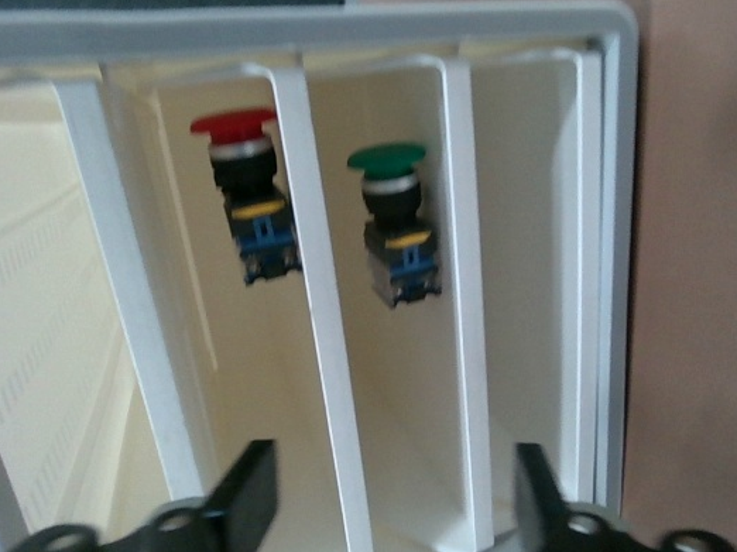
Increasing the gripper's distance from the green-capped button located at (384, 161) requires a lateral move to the right.
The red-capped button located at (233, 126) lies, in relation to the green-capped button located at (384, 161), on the left side of it in the image.
